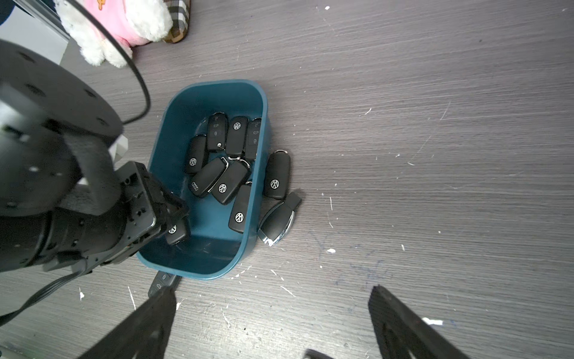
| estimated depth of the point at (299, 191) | 11 inches |
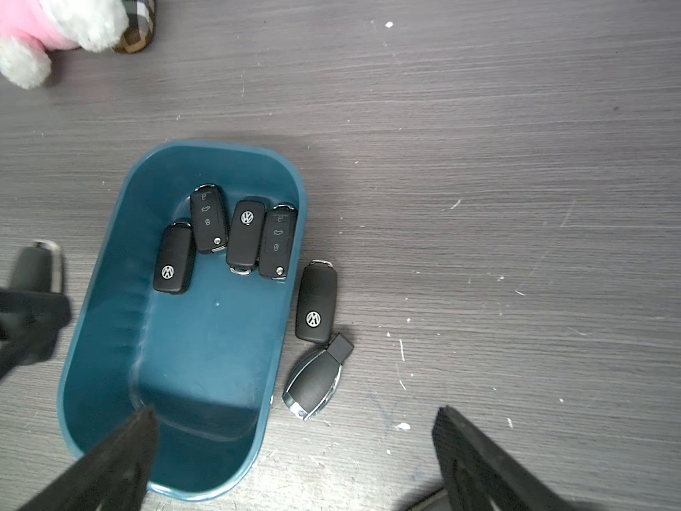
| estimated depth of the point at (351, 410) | 10 inches |
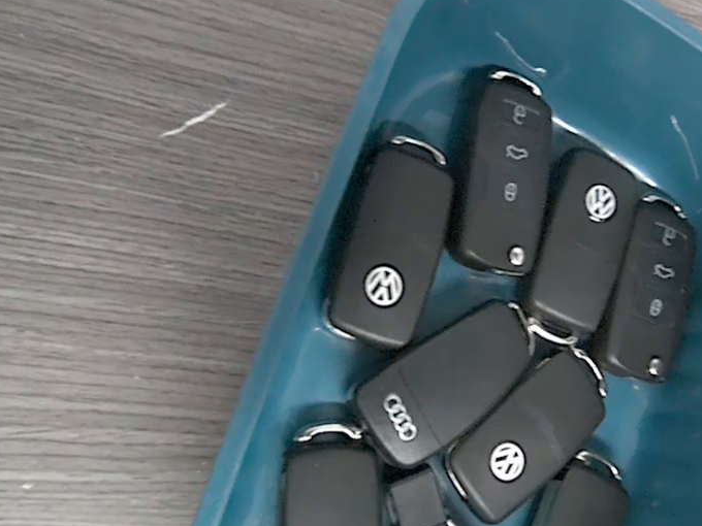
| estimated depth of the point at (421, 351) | 9 inches |
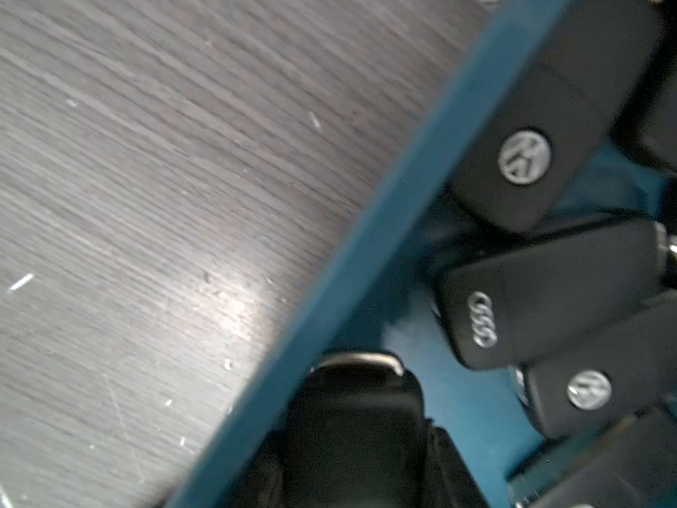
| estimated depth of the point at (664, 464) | 5 inches |
